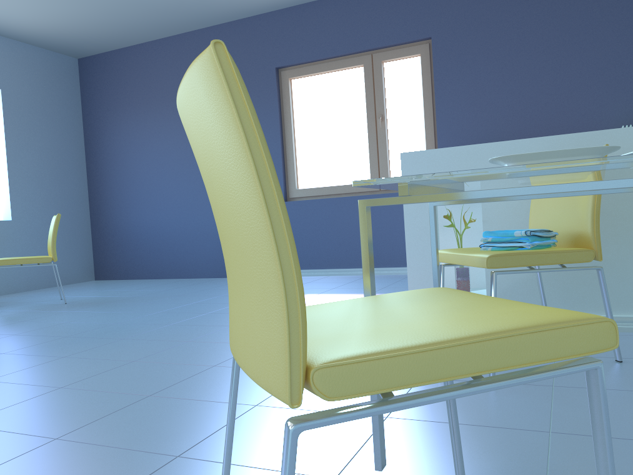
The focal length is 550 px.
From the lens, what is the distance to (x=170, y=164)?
5.77m

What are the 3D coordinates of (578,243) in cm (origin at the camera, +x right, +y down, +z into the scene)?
(87, 2, 184)

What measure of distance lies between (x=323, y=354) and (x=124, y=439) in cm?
101

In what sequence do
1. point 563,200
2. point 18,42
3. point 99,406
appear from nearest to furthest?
point 99,406, point 563,200, point 18,42

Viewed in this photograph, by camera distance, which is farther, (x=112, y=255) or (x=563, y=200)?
(x=112, y=255)

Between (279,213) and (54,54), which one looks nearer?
(279,213)

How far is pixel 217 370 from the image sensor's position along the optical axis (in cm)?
201

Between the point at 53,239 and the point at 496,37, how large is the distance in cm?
380

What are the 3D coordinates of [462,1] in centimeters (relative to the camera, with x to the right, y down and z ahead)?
(118, -191, 449)

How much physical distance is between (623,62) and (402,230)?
6.78 ft

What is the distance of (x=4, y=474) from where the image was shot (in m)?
1.23

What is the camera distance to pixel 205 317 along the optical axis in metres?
3.21

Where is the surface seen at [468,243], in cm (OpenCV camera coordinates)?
(76, 3, 277)

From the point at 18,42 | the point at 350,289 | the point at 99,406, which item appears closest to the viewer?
the point at 99,406

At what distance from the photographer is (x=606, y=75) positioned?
13.4 ft

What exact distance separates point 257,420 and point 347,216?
11.9 ft

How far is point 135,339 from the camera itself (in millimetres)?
2690

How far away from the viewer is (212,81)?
561mm

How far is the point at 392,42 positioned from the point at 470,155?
269cm

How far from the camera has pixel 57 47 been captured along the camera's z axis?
19.1 ft

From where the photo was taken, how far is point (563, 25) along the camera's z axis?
4199 millimetres

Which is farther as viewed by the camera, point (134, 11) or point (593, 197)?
point (134, 11)

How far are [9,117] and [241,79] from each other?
18.9ft
